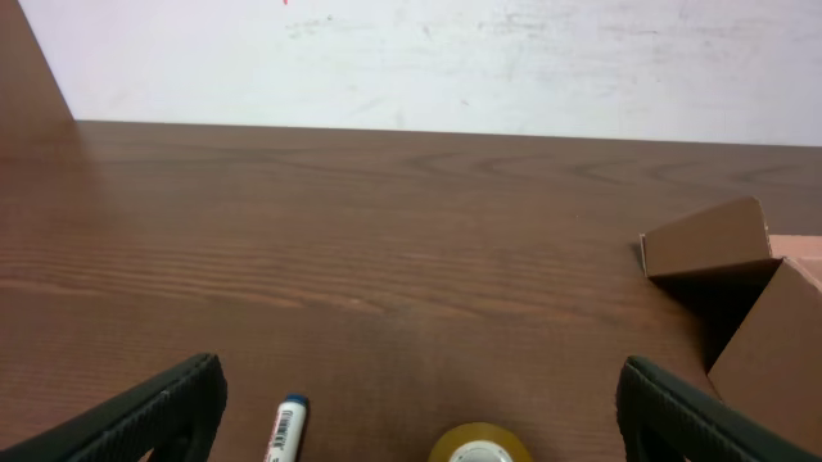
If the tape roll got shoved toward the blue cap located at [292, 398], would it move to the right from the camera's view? no
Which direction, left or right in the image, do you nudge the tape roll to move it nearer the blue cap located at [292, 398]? left
